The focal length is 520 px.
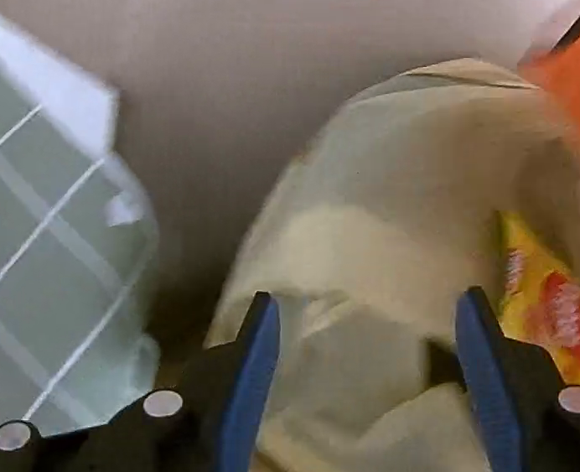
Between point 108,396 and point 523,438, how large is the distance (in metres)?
0.163

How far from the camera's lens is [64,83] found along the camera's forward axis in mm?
225

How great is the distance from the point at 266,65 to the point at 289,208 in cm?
8.9

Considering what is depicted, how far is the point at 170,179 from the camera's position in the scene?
10.44 inches

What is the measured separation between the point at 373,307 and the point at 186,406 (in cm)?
7.8

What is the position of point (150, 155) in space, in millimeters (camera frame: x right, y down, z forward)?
(-73, -40, 258)

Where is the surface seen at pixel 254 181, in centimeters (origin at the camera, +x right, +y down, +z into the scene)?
(-1.9, -2.8, 26.9)

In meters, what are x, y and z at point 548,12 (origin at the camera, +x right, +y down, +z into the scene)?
(0.122, -0.107, 0.208)

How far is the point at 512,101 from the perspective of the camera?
196 millimetres

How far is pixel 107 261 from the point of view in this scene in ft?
0.658

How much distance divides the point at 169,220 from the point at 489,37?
0.191m

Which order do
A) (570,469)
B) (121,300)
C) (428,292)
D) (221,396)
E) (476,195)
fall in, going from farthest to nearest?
(121,300) > (476,195) > (428,292) > (221,396) > (570,469)

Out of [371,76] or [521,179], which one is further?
[371,76]

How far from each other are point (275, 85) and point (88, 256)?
116 mm

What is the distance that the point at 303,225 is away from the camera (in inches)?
6.52

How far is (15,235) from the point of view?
0.196 metres

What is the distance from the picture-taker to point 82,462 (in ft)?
0.239

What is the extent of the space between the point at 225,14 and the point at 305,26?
0.037 meters

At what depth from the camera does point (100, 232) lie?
203mm

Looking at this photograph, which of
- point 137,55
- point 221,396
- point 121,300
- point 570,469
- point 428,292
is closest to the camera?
point 570,469

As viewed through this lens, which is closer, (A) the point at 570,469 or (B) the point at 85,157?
(A) the point at 570,469

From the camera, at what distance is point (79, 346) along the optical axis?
0.609 feet
